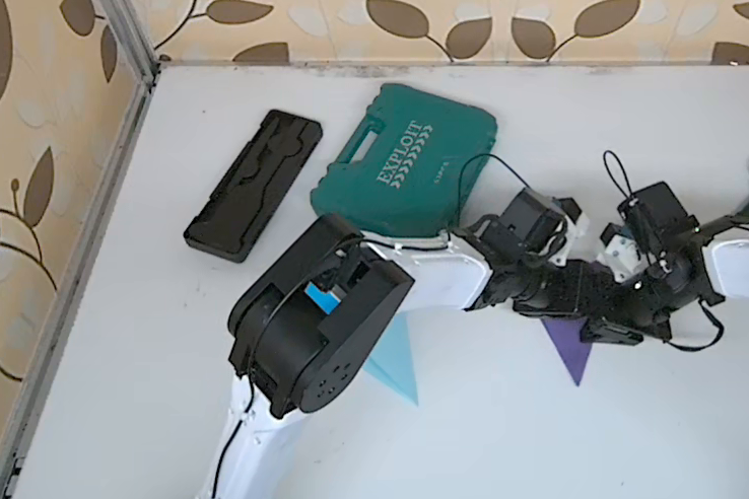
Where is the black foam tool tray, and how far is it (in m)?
(240, 210), 1.035 m
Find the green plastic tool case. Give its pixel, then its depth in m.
(408, 162), 1.043 m
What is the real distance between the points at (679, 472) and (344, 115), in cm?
67.3
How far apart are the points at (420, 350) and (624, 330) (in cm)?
25.4
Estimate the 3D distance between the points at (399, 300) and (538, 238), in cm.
29.0
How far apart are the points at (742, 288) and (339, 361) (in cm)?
36.3
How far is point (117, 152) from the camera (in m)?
1.188
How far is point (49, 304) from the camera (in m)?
1.012
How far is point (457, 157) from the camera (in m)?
1.048
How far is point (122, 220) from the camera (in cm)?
105.4
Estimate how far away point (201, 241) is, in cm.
100.0
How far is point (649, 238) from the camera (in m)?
0.790
